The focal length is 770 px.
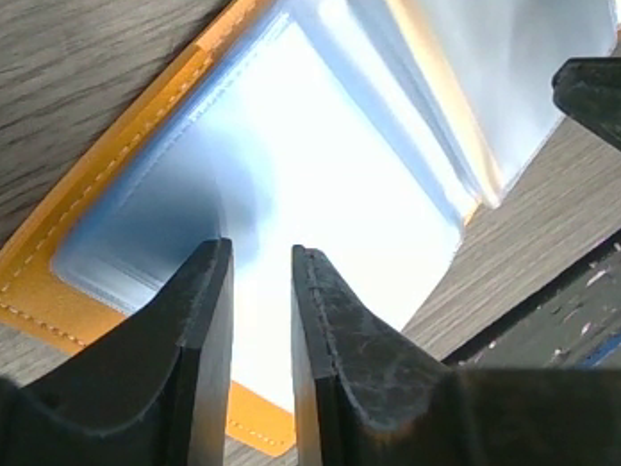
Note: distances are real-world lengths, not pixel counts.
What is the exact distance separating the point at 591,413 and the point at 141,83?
0.349 feet

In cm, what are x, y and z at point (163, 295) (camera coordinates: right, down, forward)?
(-2.1, 0.9, 11.2)

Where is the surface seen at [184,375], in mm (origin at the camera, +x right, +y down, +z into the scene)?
(-14, 15, 85)

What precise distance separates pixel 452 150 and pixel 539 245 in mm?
92

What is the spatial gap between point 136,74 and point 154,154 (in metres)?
0.014

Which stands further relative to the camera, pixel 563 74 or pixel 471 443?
pixel 563 74

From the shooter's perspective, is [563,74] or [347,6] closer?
[347,6]

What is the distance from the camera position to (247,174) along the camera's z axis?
144 millimetres

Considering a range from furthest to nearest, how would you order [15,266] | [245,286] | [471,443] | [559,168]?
[559,168]
[245,286]
[15,266]
[471,443]

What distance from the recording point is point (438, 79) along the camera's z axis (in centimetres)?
15.7

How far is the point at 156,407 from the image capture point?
6.9 cm

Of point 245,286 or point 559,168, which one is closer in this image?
point 245,286

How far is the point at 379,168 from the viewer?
16.6cm

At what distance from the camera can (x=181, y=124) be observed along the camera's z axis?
12.9 cm

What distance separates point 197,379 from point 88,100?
0.057 m

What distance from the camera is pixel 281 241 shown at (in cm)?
16.0

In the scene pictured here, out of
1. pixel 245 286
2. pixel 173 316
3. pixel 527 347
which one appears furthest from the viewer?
pixel 527 347

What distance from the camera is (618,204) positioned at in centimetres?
27.7

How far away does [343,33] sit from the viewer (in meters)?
0.137

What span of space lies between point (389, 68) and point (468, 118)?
0.103ft

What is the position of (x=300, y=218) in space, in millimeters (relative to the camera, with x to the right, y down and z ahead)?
(-2, -3, 159)

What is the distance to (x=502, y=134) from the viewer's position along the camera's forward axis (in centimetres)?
18.3
